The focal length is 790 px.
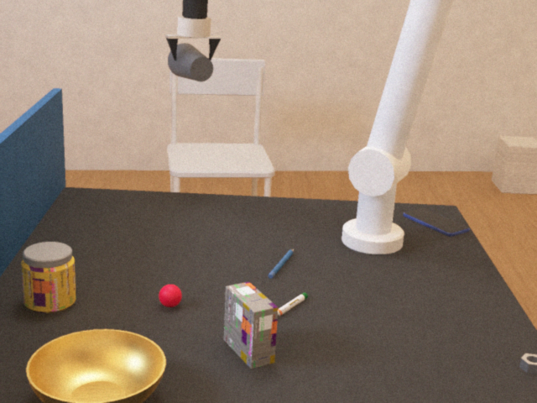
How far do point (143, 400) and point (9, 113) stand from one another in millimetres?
3676

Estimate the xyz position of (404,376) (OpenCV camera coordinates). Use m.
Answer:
(0.211, 0.271, 1.219)

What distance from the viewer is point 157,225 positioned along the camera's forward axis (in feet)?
5.704

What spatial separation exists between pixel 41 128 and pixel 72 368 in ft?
2.306

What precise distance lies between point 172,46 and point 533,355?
99.5 centimetres

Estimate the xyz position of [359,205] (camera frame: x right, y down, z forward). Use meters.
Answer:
(0.192, 0.008, 1.667)

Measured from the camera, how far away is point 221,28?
4430 millimetres

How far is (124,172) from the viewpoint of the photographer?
15.082 feet

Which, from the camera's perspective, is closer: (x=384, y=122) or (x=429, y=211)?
(x=384, y=122)

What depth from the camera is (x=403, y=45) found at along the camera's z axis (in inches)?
59.73

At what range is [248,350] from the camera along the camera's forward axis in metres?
1.215

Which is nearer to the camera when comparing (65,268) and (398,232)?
(65,268)

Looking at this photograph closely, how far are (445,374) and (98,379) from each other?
0.532 m

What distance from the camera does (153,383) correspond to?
3.494ft

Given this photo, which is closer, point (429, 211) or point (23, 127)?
point (23, 127)

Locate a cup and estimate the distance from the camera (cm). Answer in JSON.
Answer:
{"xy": [190, 63], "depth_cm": 173.4}

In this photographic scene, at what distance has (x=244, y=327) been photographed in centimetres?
121.7

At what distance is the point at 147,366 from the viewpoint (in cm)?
115.8

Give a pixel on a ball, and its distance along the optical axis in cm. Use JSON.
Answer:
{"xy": [170, 295], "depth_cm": 136.7}
